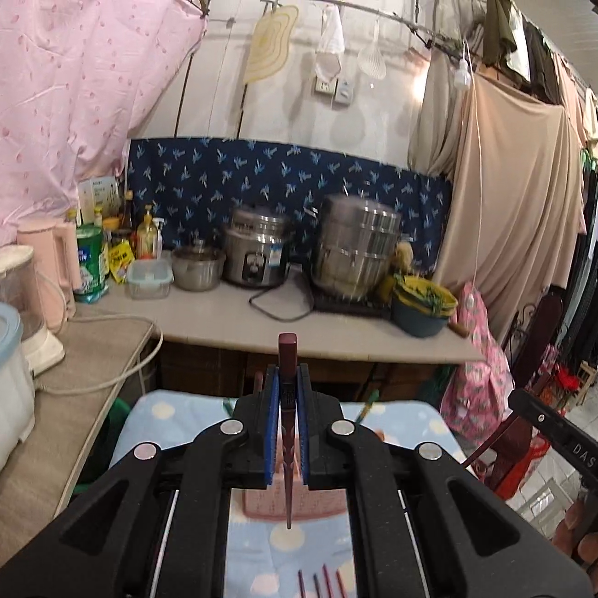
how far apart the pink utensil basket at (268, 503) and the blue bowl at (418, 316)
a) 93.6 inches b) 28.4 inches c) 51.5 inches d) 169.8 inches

b

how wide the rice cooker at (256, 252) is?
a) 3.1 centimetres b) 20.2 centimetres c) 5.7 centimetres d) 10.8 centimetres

b

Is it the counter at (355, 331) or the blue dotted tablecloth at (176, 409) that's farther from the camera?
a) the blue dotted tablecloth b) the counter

b

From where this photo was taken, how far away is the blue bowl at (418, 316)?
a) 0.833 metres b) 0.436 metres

a

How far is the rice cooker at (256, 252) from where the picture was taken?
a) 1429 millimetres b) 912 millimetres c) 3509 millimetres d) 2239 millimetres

b

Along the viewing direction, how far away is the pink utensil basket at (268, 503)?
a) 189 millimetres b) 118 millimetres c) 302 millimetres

c

